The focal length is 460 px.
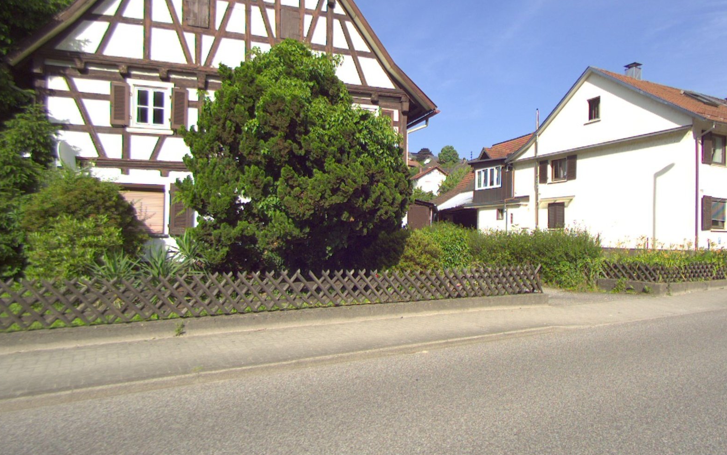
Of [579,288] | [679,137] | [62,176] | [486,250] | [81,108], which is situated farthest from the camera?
[679,137]

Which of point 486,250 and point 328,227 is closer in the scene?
point 328,227

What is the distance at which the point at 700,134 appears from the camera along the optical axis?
17995 mm

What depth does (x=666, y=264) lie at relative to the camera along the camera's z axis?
439 inches

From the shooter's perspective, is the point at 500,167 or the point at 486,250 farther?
the point at 500,167

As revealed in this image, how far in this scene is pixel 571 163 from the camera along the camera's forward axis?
22.8m

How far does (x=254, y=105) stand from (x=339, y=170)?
5.43 ft

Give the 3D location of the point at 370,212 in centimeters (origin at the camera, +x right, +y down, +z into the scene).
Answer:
(12, -24, 758)

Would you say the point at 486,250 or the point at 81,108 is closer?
the point at 81,108

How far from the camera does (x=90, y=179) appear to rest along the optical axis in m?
9.22

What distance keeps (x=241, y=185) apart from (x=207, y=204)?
0.64 meters

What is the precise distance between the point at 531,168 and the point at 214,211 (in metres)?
21.6

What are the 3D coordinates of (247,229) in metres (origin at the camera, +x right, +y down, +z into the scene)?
(-1.92, 0.02, 7.63)

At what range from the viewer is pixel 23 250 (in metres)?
8.55

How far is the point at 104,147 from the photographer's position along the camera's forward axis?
35.3ft

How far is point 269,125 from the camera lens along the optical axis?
7017mm

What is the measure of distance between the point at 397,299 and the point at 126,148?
7641 millimetres

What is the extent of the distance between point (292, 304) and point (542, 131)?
21.6 metres

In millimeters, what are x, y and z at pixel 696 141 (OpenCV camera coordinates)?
(13345, -3292, 17943)

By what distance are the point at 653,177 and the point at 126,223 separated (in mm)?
19610

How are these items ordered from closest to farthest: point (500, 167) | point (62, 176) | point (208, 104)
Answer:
point (208, 104)
point (62, 176)
point (500, 167)

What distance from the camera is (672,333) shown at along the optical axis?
6653 mm

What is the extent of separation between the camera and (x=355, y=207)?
292 inches
